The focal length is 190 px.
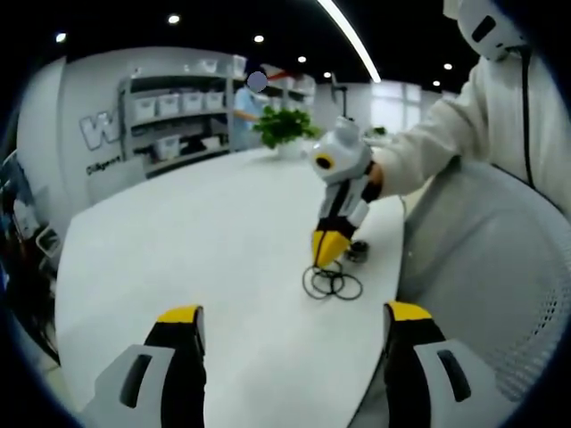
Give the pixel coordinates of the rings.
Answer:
(332,283)

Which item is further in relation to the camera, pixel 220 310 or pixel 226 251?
pixel 226 251

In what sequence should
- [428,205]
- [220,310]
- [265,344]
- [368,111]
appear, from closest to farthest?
[265,344], [220,310], [428,205], [368,111]

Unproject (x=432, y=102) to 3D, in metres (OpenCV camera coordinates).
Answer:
(3.610, -2.959, 3.097)

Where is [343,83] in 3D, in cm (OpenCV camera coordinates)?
(146.5, -374.4, 413.1)

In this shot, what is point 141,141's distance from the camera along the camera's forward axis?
1.80 m

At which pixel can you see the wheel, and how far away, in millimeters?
[359,251], 266 millimeters

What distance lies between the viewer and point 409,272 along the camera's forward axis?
281mm

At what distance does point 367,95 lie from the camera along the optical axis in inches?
156.46

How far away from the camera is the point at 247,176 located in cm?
72.4

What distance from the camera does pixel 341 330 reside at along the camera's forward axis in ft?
0.57

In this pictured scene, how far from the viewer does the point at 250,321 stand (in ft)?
0.61

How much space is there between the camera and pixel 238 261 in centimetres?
28.1

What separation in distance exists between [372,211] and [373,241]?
0.13 meters

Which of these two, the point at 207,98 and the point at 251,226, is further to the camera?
the point at 207,98

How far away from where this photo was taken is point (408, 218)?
392 mm

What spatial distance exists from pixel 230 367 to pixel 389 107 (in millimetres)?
5421

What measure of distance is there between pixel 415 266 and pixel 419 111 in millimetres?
5179

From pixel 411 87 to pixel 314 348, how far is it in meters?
5.59
